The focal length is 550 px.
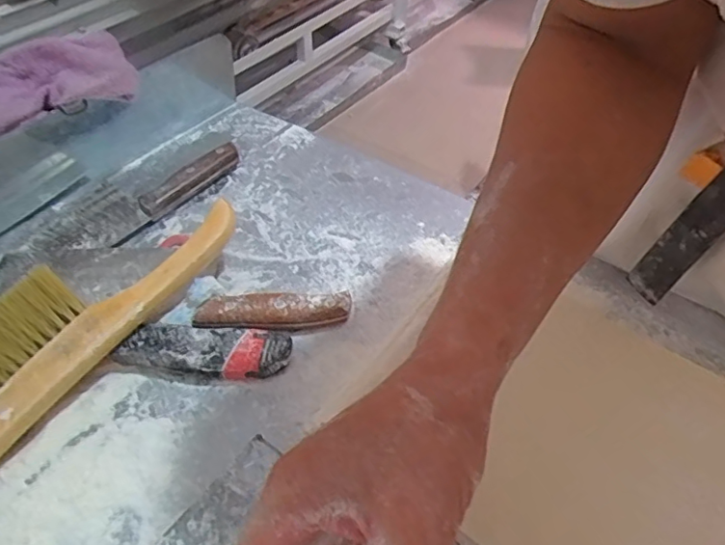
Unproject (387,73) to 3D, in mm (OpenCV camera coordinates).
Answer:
(115, -927, 2561)

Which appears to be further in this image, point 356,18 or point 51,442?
point 356,18

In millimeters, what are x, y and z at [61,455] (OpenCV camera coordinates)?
(-204, 124, 376)

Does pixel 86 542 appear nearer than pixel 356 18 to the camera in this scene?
Yes

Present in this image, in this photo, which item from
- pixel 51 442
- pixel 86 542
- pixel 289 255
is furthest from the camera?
pixel 289 255

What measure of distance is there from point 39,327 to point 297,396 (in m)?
0.20

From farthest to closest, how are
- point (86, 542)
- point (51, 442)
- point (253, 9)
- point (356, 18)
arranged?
point (356, 18)
point (253, 9)
point (51, 442)
point (86, 542)

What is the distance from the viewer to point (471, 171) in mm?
2100

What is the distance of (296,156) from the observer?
62.8 cm

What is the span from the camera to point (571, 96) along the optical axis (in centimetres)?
31.0

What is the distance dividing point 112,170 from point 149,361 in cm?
26.9

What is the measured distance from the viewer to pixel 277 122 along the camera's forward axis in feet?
2.23

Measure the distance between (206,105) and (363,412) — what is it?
566mm

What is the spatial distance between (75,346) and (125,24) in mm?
1281

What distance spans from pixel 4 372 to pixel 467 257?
325mm

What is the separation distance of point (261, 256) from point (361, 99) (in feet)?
6.74

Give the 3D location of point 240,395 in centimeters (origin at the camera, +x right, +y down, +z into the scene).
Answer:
(-9.1, 9.2, 41.3)

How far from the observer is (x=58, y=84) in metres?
0.50

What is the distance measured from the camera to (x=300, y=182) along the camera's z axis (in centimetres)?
59.2

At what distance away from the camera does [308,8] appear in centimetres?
239.7

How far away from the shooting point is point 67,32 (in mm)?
1214

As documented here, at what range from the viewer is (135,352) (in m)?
0.41

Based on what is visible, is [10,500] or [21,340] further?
[21,340]
